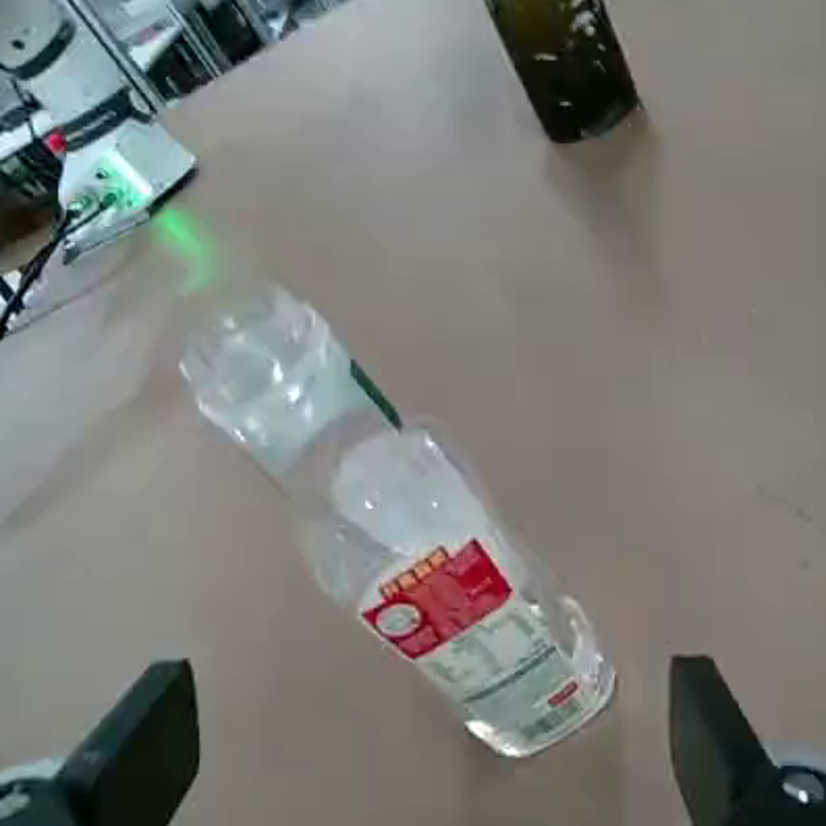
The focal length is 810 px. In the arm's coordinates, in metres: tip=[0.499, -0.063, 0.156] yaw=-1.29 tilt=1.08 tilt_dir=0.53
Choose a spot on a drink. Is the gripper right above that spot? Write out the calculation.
Drink: at (405, 540)
Where the gripper would land: below the picture
Offset right in the picture ≈ -0.033 m
Offset up in the picture ≈ 0.070 m
Picture right, in the arm's axes = (cos(yaw), sin(yaw)) = (cos(-1.29), sin(-1.29)) = (0.277, -0.961)
Picture up, in the arm's axes = (-sin(yaw), cos(yaw)) = (0.961, 0.277)
Move = offset right · picture right + offset up · picture up = -0.033 · (0.277, -0.961) + 0.070 · (0.961, 0.277) = (0.058, 0.051) m
Goal = tip + move = (0.499, -0.063) + (0.058, 0.051) = (0.557, -0.012) m
Distance to move = √(0.058² + 0.051²) = 0.077 m
Lined up (within 0.02 m)? 0.077 ≥ 0.02, so no
